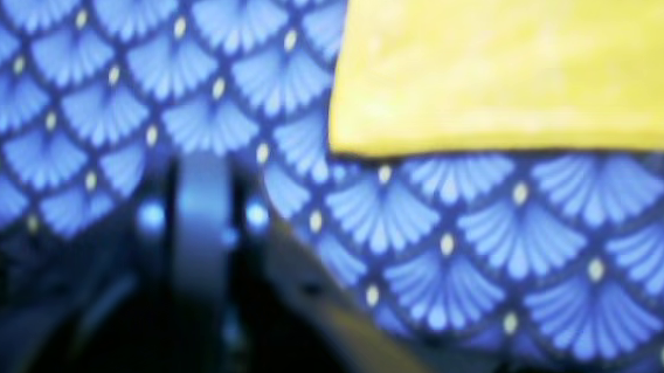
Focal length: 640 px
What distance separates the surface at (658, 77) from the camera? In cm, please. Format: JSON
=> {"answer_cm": 21.0}
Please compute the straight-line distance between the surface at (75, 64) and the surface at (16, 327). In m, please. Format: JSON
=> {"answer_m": 0.167}
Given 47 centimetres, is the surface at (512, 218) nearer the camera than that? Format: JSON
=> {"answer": true}
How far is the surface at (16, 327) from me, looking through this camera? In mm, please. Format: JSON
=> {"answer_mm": 71}
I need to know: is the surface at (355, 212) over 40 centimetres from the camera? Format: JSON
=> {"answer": false}
